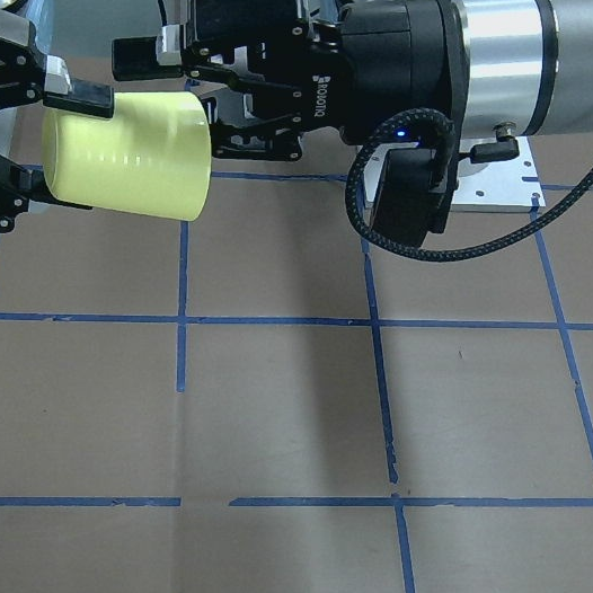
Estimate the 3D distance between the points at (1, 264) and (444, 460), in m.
0.60
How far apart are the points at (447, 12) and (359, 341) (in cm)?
56.7
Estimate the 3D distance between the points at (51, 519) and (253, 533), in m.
0.22
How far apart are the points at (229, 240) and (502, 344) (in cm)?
37.3
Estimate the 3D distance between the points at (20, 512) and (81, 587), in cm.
10.7
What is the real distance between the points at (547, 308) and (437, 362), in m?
0.17
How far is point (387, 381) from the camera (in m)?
0.94
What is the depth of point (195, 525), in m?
0.84
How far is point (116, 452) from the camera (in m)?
0.88
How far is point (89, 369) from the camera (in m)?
0.93
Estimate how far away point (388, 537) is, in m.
0.84
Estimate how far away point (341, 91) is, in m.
0.43
